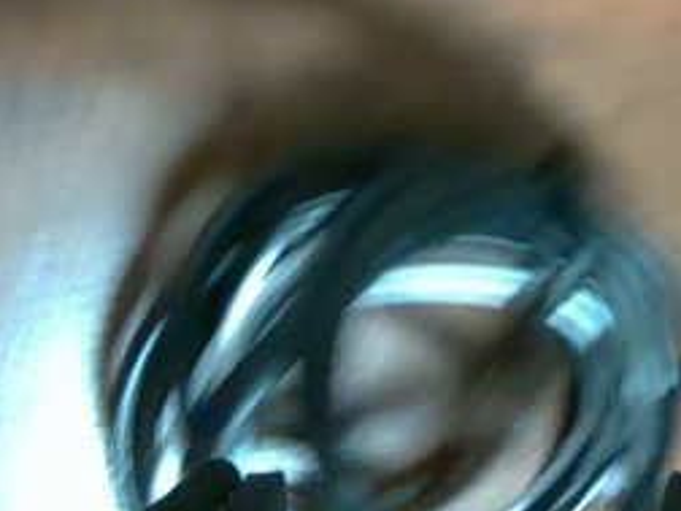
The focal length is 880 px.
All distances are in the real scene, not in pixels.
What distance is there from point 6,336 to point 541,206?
0.106 metres

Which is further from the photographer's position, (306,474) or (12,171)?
(306,474)

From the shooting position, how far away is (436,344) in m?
0.189

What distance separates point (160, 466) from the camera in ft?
0.576

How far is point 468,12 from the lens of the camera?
170 mm

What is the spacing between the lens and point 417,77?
6.71 inches

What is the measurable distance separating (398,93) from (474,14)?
0.072 ft

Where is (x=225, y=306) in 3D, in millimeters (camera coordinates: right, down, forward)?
(-21, 9, 170)

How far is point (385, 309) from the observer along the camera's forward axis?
182 mm

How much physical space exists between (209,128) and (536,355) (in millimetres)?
89

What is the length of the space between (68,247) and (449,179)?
0.072 meters

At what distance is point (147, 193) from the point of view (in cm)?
16.2

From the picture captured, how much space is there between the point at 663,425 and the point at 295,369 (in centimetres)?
10.0

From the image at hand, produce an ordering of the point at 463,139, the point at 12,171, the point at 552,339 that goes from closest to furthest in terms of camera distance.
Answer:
the point at 12,171
the point at 463,139
the point at 552,339

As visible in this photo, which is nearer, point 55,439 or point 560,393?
point 55,439

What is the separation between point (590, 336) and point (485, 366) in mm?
27

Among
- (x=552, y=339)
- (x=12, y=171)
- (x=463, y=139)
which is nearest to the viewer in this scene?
(x=12, y=171)

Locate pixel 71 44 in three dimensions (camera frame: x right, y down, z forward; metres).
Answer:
(-0.044, -0.035, 0.151)

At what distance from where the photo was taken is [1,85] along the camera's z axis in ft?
0.491

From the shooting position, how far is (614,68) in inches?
7.20

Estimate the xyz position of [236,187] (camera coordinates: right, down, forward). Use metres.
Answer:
(-0.018, -0.013, 0.166)

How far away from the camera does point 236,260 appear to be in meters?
0.169
